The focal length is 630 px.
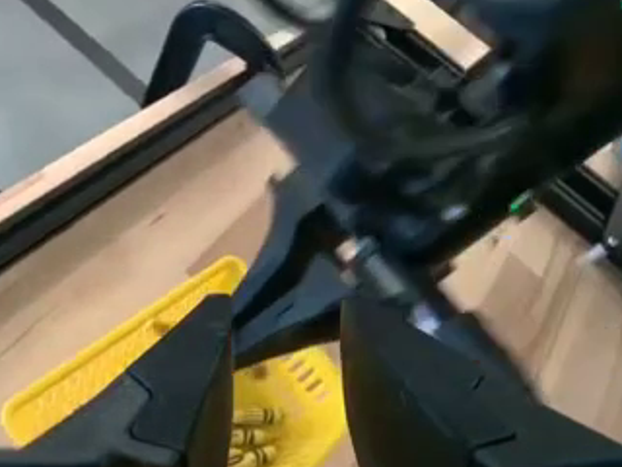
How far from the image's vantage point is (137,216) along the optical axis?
1.347ft

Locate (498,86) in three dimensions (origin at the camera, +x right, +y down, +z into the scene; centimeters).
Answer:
(6.2, -4.9, 21.7)

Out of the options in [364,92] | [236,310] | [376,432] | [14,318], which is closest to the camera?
[376,432]

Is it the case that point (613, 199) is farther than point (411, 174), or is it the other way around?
point (613, 199)

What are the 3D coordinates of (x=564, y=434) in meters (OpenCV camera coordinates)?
(0.024, 0.019, 0.065)

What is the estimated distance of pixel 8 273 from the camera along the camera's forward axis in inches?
13.72

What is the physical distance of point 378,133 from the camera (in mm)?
194

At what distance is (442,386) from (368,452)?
2.2 cm

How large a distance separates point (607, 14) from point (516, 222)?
0.424 m

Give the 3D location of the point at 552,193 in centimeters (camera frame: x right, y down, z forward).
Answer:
(22.2, -3.8, 61.3)

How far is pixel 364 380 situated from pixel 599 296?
0.546 meters

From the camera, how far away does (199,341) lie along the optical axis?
0.084 m

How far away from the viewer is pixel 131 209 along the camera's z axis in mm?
412

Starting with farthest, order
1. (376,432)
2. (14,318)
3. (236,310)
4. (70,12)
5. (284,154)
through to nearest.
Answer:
1. (70,12)
2. (284,154)
3. (14,318)
4. (236,310)
5. (376,432)

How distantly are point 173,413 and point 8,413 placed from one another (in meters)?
0.231

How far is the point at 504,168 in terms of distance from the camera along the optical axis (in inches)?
9.03

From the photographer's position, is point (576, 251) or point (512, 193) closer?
point (512, 193)

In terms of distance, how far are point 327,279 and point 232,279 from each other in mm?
118

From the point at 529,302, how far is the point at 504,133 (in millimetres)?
348

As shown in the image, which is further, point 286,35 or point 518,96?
point 286,35

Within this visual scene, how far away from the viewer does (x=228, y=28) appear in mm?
503

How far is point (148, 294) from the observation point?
0.383m

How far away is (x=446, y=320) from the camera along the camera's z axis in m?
0.215
